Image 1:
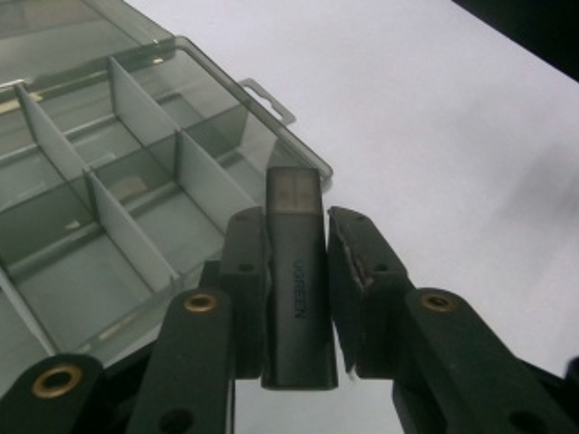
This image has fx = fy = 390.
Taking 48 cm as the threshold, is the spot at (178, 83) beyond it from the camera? No
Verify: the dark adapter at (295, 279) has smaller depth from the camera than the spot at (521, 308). Yes
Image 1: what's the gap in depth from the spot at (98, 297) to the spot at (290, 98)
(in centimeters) About 11.9 cm
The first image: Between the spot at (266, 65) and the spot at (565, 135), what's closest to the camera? The spot at (266, 65)
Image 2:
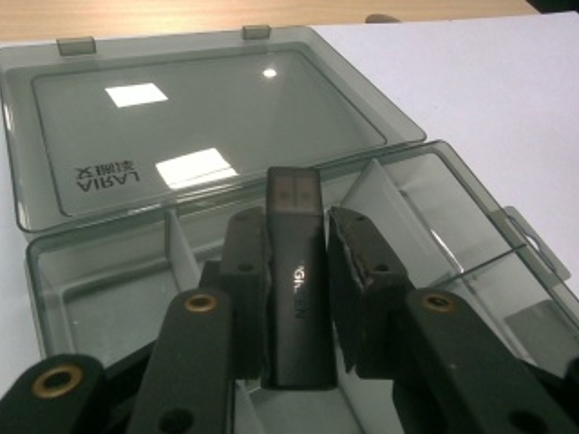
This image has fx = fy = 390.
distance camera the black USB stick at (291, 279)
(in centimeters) About 9.3 cm
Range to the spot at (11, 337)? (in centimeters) About 14.0 cm
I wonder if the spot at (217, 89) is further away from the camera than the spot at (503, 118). No
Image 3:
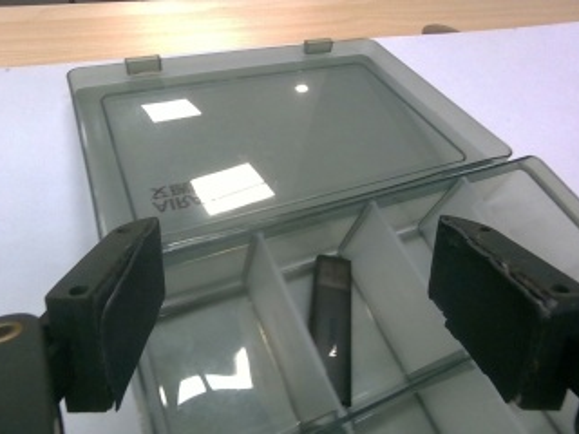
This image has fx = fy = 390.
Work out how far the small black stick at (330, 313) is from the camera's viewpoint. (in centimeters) About 16.2 cm
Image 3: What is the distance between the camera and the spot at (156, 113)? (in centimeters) About 21.2 cm
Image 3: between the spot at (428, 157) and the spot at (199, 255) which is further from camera The spot at (428, 157)
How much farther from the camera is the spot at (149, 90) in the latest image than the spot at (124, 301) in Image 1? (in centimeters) 4.3 cm
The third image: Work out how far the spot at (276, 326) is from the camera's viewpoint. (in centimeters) About 14.4 cm
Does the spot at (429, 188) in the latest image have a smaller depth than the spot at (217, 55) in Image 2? Yes
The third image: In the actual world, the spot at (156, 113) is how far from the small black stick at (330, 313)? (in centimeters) About 14.2 cm
